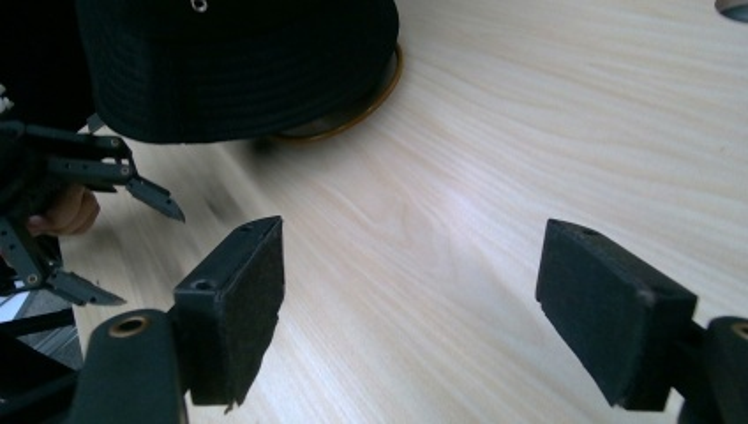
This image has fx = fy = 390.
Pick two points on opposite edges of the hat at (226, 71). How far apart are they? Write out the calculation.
True size ≈ 20.7 cm
Edge pixels: (90, 71), (383, 71)
Size in the image = 383 - 90 = 293 px
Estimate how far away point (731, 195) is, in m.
0.202
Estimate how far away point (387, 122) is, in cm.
32.3
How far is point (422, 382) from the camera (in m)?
0.207
